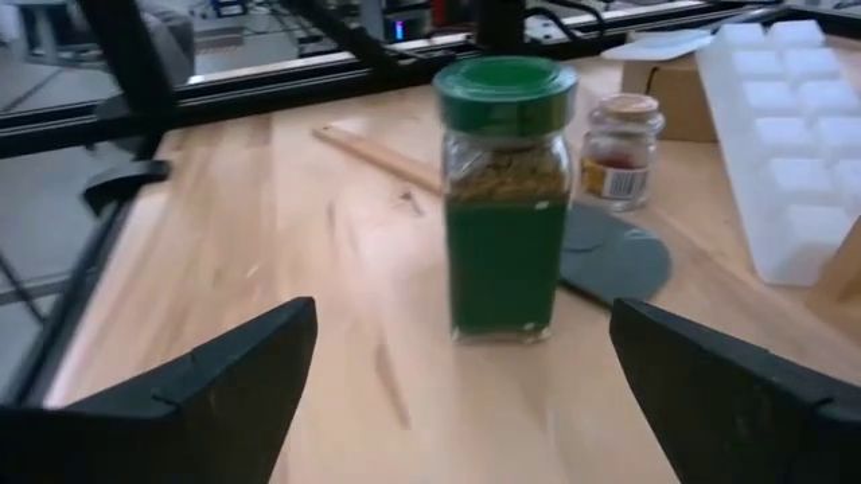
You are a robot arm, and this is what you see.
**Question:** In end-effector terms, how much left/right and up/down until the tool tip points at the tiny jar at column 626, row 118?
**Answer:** You'd go 9.6 cm right and 3.4 cm up.

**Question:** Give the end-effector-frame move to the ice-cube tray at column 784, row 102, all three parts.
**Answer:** Roughly 18.5 cm right, 4.2 cm up and 15.3 cm forward.

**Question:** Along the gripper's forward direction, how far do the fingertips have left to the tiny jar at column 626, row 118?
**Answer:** That'd be 14.7 cm.

